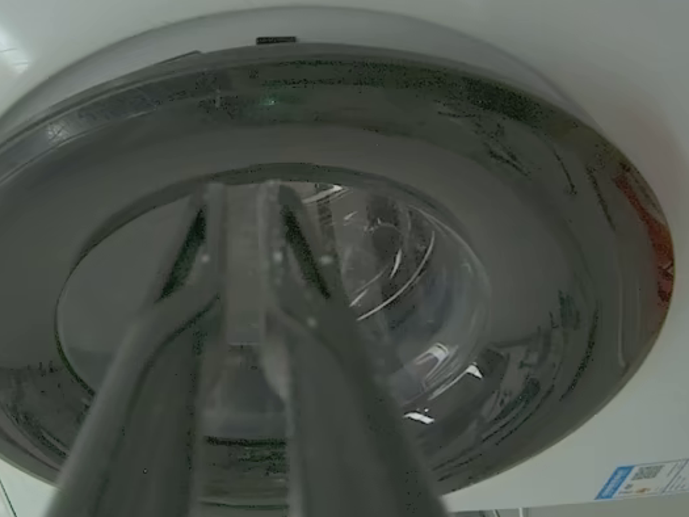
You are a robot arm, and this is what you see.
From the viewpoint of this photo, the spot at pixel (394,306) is 51.5 centimetres away.
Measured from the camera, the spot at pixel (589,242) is 39.1 centimetres away.
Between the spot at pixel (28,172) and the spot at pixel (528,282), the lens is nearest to the spot at pixel (28,172).
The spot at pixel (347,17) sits 31.8 centimetres from the camera.
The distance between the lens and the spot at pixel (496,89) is 32.0 centimetres.
